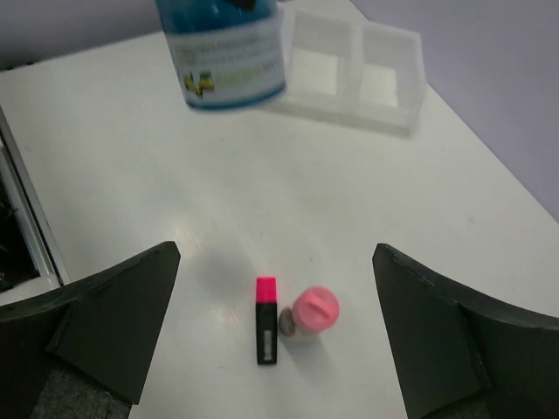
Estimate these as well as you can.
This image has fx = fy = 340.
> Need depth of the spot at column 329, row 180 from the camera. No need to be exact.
Approximately 54 cm.
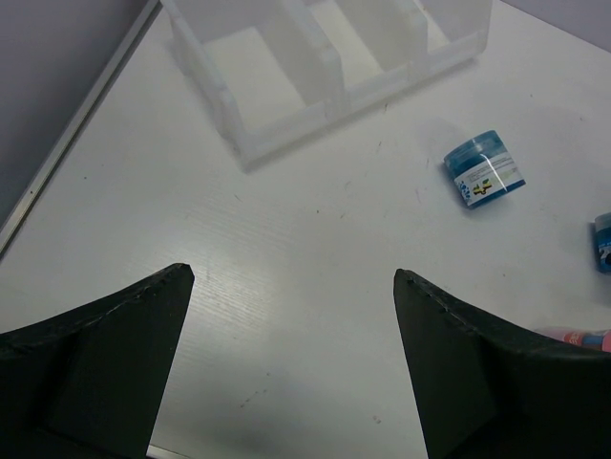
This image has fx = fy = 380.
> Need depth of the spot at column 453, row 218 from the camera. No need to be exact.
Approximately 44 cm.
